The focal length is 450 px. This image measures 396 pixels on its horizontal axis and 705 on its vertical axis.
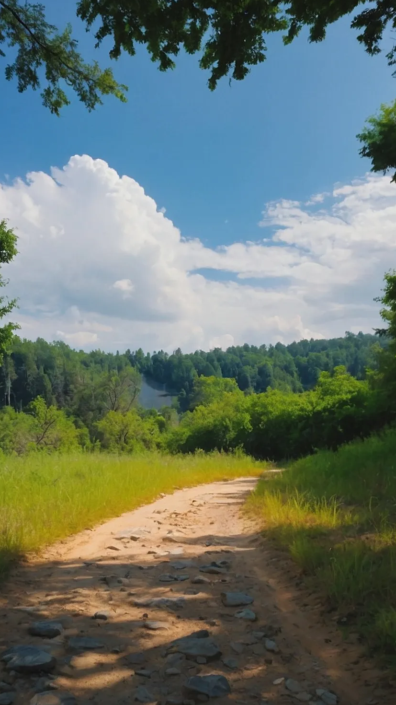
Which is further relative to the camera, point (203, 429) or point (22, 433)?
point (22, 433)

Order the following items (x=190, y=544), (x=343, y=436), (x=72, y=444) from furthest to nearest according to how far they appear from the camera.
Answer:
(x=72, y=444)
(x=343, y=436)
(x=190, y=544)

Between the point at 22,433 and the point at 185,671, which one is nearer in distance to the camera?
the point at 185,671

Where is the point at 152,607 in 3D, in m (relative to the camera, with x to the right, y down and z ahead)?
(-0.43, 2.45, 4.27)

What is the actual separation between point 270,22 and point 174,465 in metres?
15.0

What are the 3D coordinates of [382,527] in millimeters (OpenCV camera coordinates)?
(2312, 2192, 5622)

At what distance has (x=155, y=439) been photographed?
59435 millimetres

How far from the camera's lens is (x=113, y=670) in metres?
3.11

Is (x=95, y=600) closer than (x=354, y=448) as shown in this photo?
Yes

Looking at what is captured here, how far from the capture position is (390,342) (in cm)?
2460

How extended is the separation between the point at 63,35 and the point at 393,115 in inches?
427

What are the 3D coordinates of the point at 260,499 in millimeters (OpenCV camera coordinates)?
(1351, 3213, 9743)

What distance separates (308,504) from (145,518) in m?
3.22

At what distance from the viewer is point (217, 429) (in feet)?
127

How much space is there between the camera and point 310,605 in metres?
4.30

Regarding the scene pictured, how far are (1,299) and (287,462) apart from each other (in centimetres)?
1840

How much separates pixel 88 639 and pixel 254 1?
21.3 feet

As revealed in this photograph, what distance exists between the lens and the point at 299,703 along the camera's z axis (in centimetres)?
276

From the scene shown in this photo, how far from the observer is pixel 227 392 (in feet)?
230

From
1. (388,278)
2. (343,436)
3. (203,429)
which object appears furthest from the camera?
(203,429)

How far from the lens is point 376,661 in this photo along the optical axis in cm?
318

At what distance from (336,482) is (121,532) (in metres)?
4.54

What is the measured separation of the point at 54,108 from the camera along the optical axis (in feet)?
21.7
